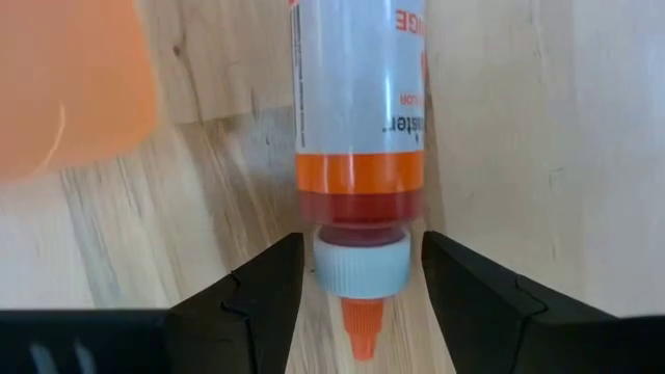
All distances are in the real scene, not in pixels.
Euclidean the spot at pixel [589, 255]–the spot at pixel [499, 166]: 44 millimetres
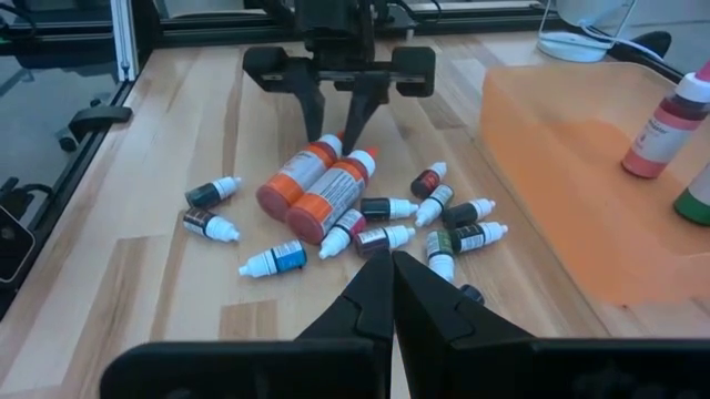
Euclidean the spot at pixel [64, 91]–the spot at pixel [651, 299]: 666 millimetres
